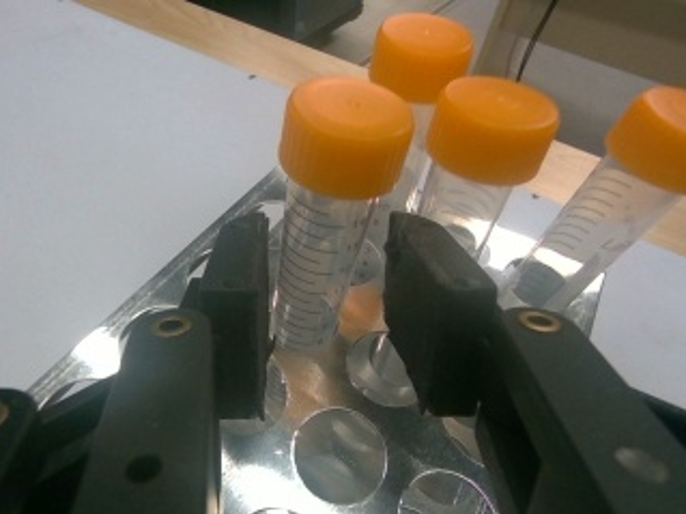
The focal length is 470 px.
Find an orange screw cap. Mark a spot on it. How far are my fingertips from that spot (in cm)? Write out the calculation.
Where the fingertips would meet: pixel (331, 285), depth: about 11.2 cm
Orange screw cap: pixel (495, 123), depth: about 7.5 cm
Forward = object depth - fingertip depth = 7.5 - 11.2 = -3.7 cm
Right of the fingertips: about 2.4 cm
Down from the fingertips: about -2.8 cm
Total distance = sqrt(forward^2 + right^2 + down^2) = sqrt((-3.7)^2 + 2.4^2 + (-2.8)^2) = 5.2 cm
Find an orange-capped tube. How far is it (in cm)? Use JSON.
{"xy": [347, 125], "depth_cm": 6.9}
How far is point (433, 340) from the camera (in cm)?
7.3
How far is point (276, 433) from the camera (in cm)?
9.7
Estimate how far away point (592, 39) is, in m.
1.154
